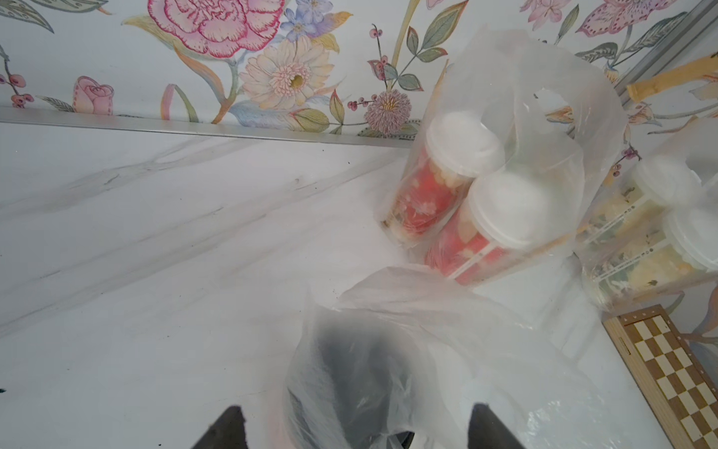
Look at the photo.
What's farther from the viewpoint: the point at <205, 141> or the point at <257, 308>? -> the point at <205, 141>
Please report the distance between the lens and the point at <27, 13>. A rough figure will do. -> 38 centimetres
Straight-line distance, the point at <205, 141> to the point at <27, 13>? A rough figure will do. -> 22 centimetres
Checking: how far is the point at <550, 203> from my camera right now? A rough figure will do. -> 33 centimetres
